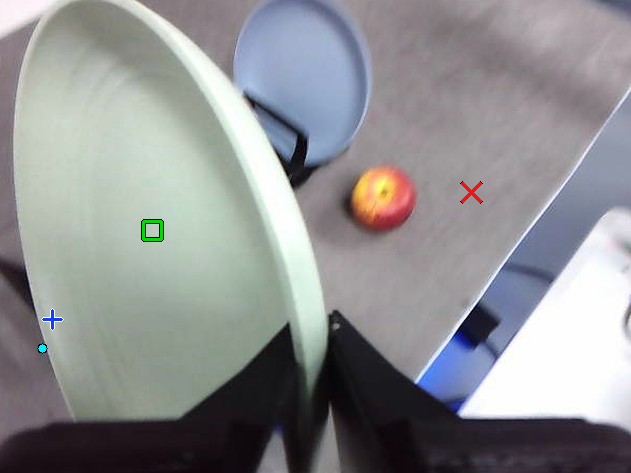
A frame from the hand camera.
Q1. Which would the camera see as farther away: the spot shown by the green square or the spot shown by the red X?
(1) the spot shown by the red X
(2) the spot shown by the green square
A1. 1

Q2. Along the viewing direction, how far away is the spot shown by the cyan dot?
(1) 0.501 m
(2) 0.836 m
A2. 1

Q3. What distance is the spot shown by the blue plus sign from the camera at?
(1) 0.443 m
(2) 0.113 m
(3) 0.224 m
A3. 3

